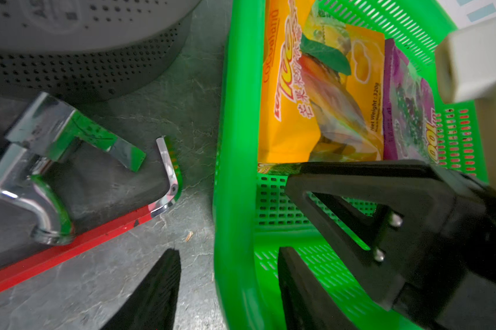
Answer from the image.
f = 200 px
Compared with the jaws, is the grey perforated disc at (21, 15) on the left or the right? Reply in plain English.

The side of the gripper that the grey perforated disc at (21, 15) is on is the left.

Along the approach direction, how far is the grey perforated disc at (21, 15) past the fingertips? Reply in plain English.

Projected onto the approach axis, the distance from the fingertips to the grey perforated disc at (21, 15) comes to 25 mm.

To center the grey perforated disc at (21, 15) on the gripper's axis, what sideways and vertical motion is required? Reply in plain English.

The sideways and vertical offset from the gripper's axis to the grey perforated disc at (21, 15) is 77 mm left and 97 mm up.

